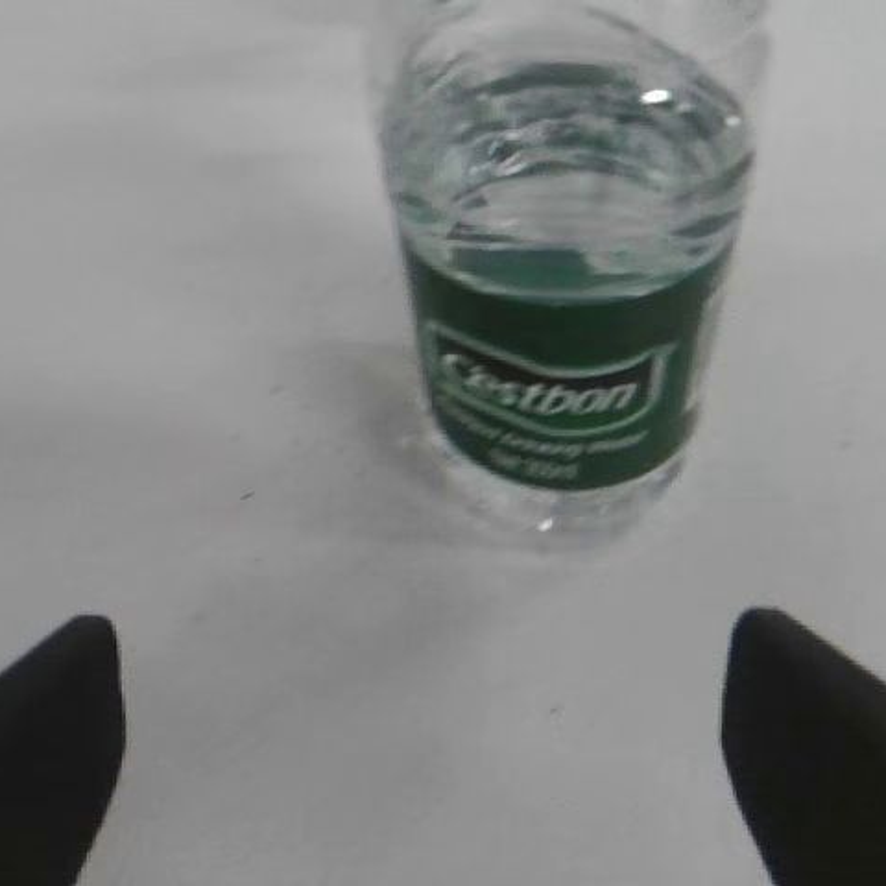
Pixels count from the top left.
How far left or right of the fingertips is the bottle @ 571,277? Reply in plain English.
For the bottle @ 571,277: 28 mm right.

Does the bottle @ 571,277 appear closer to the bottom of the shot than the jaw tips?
No.

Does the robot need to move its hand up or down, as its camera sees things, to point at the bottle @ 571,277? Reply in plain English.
Camera frame says up.

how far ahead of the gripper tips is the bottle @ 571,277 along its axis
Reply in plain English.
Approx. 67 mm.

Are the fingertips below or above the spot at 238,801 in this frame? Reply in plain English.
The fingertips appear above the spot at 238,801 in the frame.

